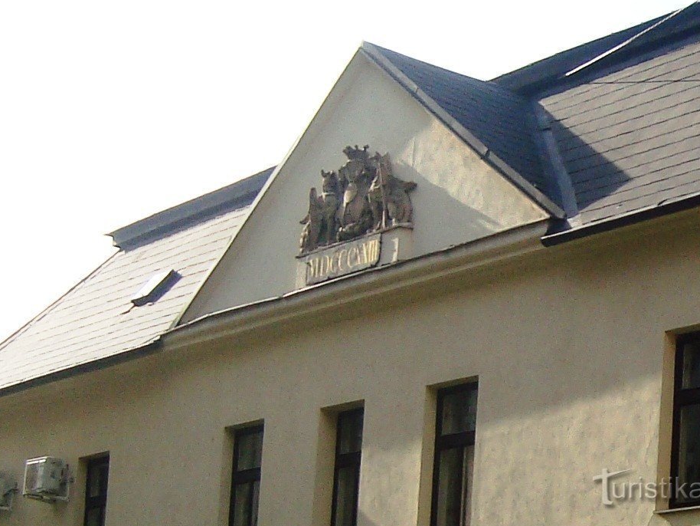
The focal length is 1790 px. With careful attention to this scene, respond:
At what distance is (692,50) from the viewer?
17.5m

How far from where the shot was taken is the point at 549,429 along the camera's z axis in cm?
1636

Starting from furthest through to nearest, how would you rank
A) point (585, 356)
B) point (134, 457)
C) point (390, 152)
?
point (134, 457) → point (390, 152) → point (585, 356)

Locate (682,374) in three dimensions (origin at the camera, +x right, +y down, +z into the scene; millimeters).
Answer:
(2860, 960, 15440)

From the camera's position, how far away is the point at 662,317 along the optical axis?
50.8ft

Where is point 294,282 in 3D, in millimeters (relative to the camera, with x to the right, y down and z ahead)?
(-614, 216, 19857)

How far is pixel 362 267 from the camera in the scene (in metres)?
18.7

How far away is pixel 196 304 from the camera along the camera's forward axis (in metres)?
21.5

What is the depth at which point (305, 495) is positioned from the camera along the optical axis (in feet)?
63.4

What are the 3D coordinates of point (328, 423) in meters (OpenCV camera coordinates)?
(-0.24, 1.74, 19.46)

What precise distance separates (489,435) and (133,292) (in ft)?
30.7

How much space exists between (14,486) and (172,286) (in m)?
3.56

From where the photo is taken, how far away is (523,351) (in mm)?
16925

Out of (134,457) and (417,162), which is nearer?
(417,162)

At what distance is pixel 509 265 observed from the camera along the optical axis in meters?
17.1

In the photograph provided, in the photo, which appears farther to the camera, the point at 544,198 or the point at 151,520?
the point at 151,520

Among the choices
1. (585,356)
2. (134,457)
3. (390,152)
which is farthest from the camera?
(134,457)

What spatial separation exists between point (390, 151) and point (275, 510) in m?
4.15

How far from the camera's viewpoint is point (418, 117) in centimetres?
1877

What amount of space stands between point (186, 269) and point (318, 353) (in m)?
5.22

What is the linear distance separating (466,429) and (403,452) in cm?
81

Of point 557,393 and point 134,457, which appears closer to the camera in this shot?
point 557,393

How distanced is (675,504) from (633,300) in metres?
1.86
